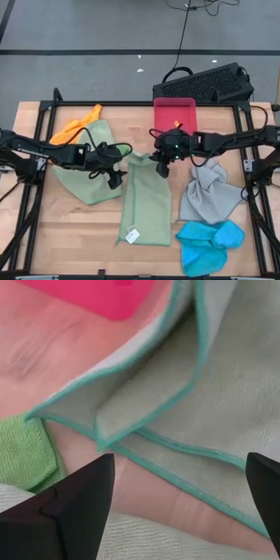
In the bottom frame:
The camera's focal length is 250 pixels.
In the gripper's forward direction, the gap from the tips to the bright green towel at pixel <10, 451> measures 6.1cm.
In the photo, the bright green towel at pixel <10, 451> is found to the left of the gripper.
